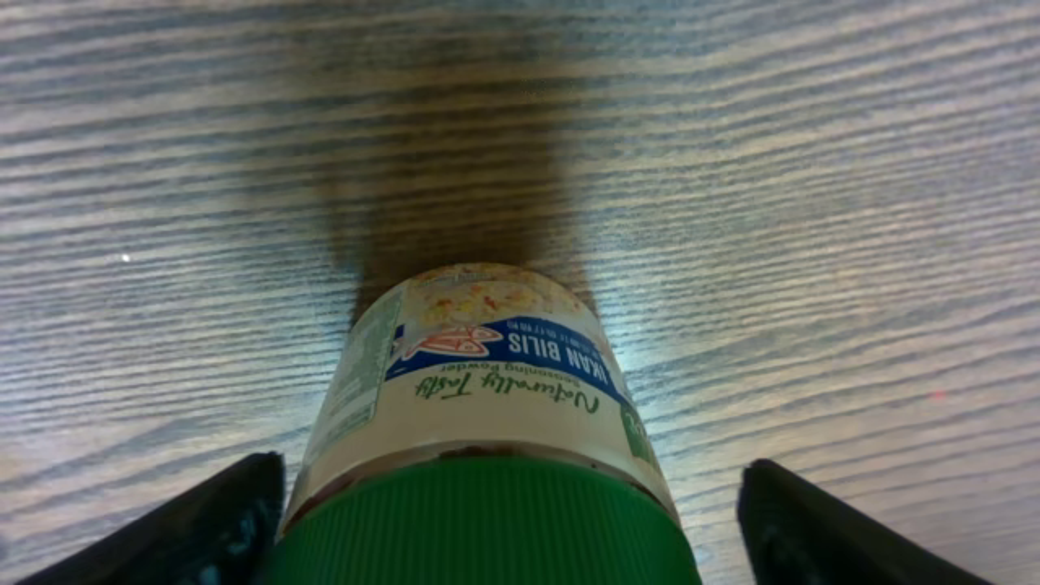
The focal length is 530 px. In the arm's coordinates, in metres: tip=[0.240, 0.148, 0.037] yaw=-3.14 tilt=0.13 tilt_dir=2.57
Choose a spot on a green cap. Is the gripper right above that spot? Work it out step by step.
Green cap: pixel (467, 520)
Where the gripper would land: (496, 343)
Error right in the picture ~ -0.008 m
Error up in the picture ~ 0.024 m (measured in the arm's xy plane; from this camera angle, the point appears below the landing spot)
Picture right, in the arm's axes = (cos(yaw), sin(yaw)) = (cos(-3.14), sin(-3.14)) = (-1.000, -0.002)
Picture up, in the arm's axes = (-sin(yaw), cos(yaw)) = (0.002, -1.000)
Move = error right * picture right + error up * picture up = -0.008 * (-1.000, -0.002) + 0.024 * (0.002, -1.000) = (0.008, -0.024) m
Goal = tip + move = (0.240, 0.148) + (0.008, -0.024) = (0.248, 0.124) m
Length of the move = sqrt(0.008**2 + (-0.024)**2) = 0.025 m
Lined up (within 0.02 m)? 0.025 >= 0.02, so no
